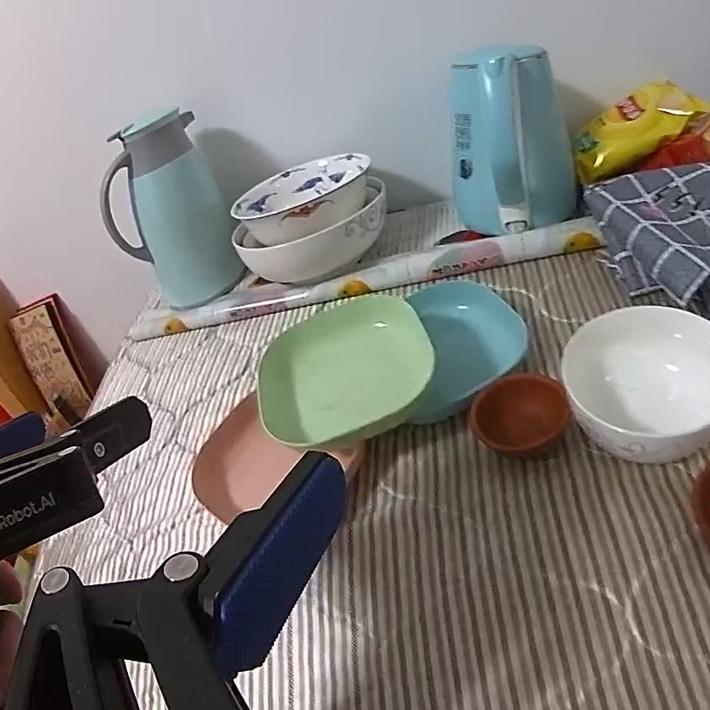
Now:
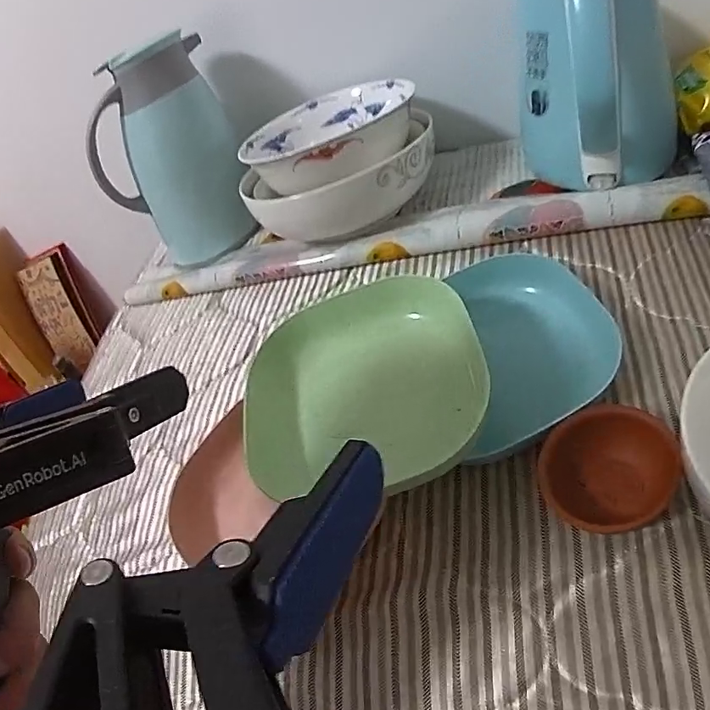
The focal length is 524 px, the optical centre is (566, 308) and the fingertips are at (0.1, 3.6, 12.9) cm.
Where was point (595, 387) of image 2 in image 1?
[509, 364]
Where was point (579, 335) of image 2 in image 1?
[499, 334]
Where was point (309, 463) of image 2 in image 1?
[306, 432]
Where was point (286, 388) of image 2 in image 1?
[287, 380]
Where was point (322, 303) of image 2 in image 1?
[308, 323]
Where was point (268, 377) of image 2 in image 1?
[274, 371]
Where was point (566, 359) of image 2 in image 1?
[490, 351]
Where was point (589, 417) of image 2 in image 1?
[505, 383]
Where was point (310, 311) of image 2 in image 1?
[298, 330]
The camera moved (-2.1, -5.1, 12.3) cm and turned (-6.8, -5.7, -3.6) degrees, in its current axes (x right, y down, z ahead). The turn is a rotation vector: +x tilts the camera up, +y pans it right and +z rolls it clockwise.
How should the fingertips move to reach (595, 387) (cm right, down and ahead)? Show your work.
In image 1: (509, 364)
Lens distortion: small
Without the rotation = (509, 364) rotated by (6.8, 5.7, 3.6) degrees = (560, 299)
Disparity in y = 299 - 387 = -88 px
Pixels from centre = 299 - 308 = -9 px
Depth = (focal length * move down - pixels from centre * move ahead) / disparity = (524 * (-5.1) - (-9) * 12.3) / (-88) = (-2672.4 - (-110.7)) / (-88) = -2561.7 / (-88) = 29.1 cm
Right of the camera = (x - centre x) * depth / focal length = (595 - 566) * 29.1 / 524 = 1.6 cm
Down from the camera = (y - centre y) * depth / focal length = (387 - 308) * 29.1 / 524 = 4.4 cm
From the fingertips = (right, down, depth) - fingertips = (1.6, 4.4, 29.1) - (0.1, 3.6, 12.9) = (1.5, 0.8, 16.2) cm
Between the fingers? no
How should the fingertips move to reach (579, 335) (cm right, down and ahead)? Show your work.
In image 1: (499, 334)
Lens distortion: small
Without the rotation = (499, 334) rotated by (6.8, 5.7, 3.6) degrees = (552, 269)
Disparity in y = 269 - 335 = -66 px
Pixels from centre = 269 - 308 = -39 px
Depth = (focal length * move down - pixels from centre * move ahead) / disparity = (524 * (-5.1) - (-39) * 12.3) / (-66) = (-2672.4 - (-479.7)) / (-66) = -2192.7 / (-66) = 33.2 cm
Right of the camera = (x - centre x) * depth / focal length = (579 - 566) * 33.2 / 524 = 0.8 cm
Down from the camera = (y - centre y) * depth / focal length = (335 - 308) * 33.2 / 524 = 1.7 cm
From the fingertips = (right, down, depth) - fingertips = (0.8, 1.7, 33.2) - (0.1, 3.6, 12.9) = (0.7, -1.9, 20.3) cm
Between the fingers? no
